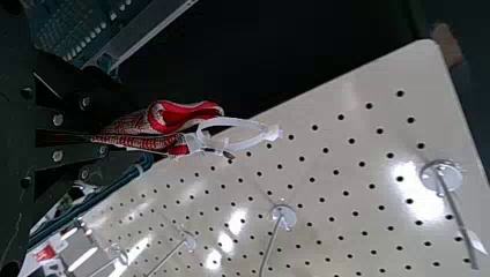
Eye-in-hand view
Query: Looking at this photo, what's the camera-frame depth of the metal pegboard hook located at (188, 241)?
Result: 39.7 cm.
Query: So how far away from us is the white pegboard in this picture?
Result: 27.3 cm.
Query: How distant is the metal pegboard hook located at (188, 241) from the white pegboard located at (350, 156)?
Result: 28.1 cm.
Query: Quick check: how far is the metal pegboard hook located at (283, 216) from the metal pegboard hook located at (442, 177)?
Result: 17.6 cm.
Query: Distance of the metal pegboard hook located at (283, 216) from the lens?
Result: 32.3 cm.
